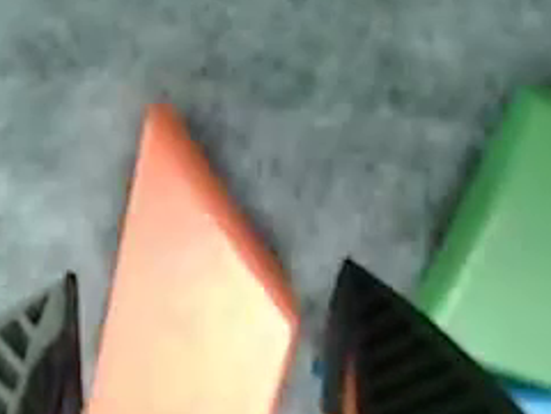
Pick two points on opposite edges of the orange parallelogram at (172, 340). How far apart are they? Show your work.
Real size: about 2.8 cm
Edge pixels: (103, 326), (289, 366)
Size in pixels = sqrt((289 - 103)^2 + (366 - 326)^2) = 190 px
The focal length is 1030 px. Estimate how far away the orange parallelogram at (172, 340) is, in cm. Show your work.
Distance from the camera = focal length * real size / size in pixels = 1030 * 2.8 / 190 = 15.2 cm
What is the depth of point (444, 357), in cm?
10.8
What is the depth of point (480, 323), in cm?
14.2
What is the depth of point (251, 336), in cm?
14.6
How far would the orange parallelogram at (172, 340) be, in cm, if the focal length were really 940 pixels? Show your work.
Distance from the camera = focal length * real size / size in pixels = 940 * 2.8 / 190 = 13.9 cm
